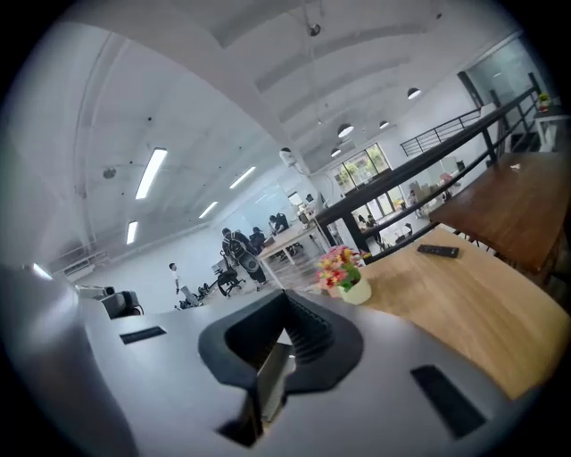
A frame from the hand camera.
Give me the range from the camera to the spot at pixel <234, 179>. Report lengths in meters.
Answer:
5.231 m
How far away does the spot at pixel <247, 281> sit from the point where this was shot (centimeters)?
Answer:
352.6 cm
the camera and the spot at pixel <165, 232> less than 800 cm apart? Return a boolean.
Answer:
True
